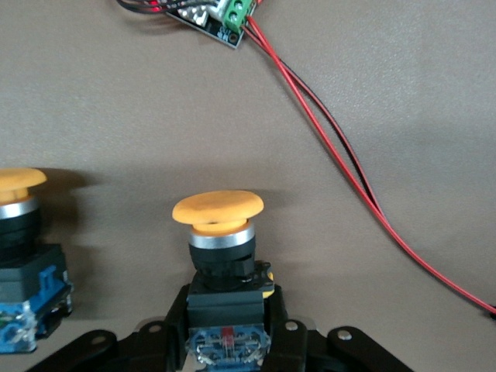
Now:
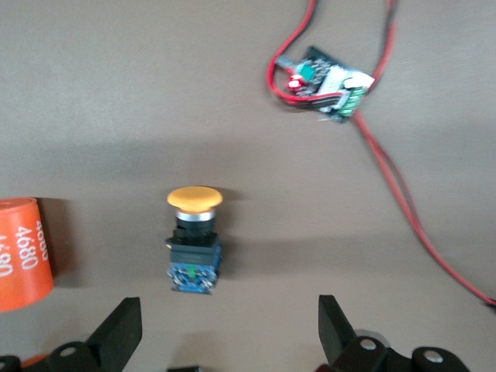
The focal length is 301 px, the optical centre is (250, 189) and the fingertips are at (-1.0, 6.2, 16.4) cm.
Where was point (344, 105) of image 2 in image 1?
[227, 8]
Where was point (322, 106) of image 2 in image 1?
[193, 8]
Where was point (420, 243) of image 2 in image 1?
[382, 232]
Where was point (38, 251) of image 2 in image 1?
out of view
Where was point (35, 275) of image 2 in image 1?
out of view
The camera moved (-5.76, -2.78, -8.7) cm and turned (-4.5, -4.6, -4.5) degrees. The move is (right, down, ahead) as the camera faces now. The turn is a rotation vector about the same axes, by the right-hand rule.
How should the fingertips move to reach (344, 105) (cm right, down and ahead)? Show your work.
Same point in image 1: (227, 8)
Lens distortion: small
Corrected for the turn = (227, 8) rotated by (4.5, 4.6, 4.5) degrees = (267, -26)
Parallax in y = -26 - 105 = -131 px
Pixels from centre = -26 - 189 = -215 px
Depth = (focal length * move down - pixels from centre * move ahead) / parallax = (301 * (-2.78) - (-215) * (-8.7)) / (-131) = (-836.78 - 1870.5) / (-131) = -2707.28 / (-131) = 20.7 cm
Right of the camera = (x - centre x) * depth / focal length = (344 - 250) * 20.7 / 301 = 6.5 cm
Down from the camera = (y - centre y) * depth / focal length = (105 - 189) * 20.7 / 301 = -5.8 cm
From the fingertips = (right, down, depth) - fingertips = (6.5, -5.8, 20.7) - (-1.0, 6.2, 16.4) = (7.5, -12.0, 4.3) cm
Between the fingers? no
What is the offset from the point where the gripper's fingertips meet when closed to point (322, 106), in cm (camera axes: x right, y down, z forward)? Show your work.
Same point in image 1: (193, 8)
Lens distortion: small
Corrected for the turn = (193, 8) rotated by (4.5, 4.6, 4.5) degrees = (231, -27)
Parallax in y = -27 - 106 = -133 px
Pixels from centre = -27 - 189 = -216 px
Depth = (focal length * move down - pixels from centre * move ahead) / parallax = (301 * (-2.78) - (-216) * (-8.7)) / (-133) = (-836.78 - 1879.2) / (-133) = -2715.98 / (-133) = 20.4 cm
Right of the camera = (x - centre x) * depth / focal length = (322 - 250) * 20.4 / 301 = 4.9 cm
Down from the camera = (y - centre y) * depth / focal length = (106 - 189) * 20.4 / 301 = -5.6 cm
From the fingertips = (right, down, depth) - fingertips = (4.9, -5.6, 20.4) - (-1.0, 6.2, 16.4) = (5.9, -11.8, 4.0) cm
Between the fingers? no
